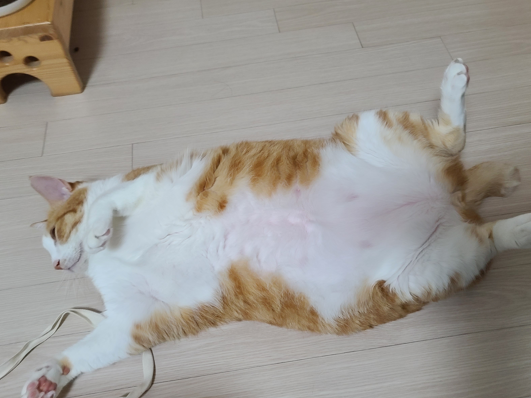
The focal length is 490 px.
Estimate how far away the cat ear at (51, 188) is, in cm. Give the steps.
Edge pixels: (29, 178), (72, 189)
Real size ≈ 6.0 cm
Size in the image = √((72 − 29)² + (189 − 178)²) = 44 px
Distance from the camera = focal length × real size / size in the image = 490 × 6.0 / 44 = 66.8 cm
